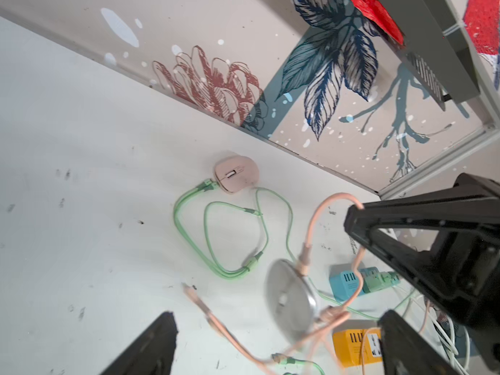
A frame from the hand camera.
the orange power strip at [347, 339] offset from gripper (L/R) ... Right by 119 millimeters.
end effector to the orange power strip at [347, 339] axial ... 194 millimeters.
